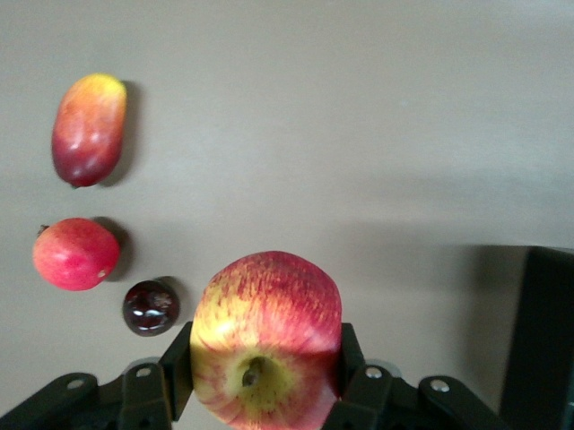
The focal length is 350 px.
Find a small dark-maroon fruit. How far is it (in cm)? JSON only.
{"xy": [151, 308], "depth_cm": 36.7}
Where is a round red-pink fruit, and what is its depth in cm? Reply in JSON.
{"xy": [75, 253], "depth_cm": 35.0}
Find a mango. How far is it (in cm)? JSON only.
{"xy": [89, 131], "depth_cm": 34.4}
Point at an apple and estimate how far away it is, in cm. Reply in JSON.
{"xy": [266, 322], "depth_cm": 12.4}
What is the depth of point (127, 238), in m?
0.409
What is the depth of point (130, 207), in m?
0.403
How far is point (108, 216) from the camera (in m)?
0.407
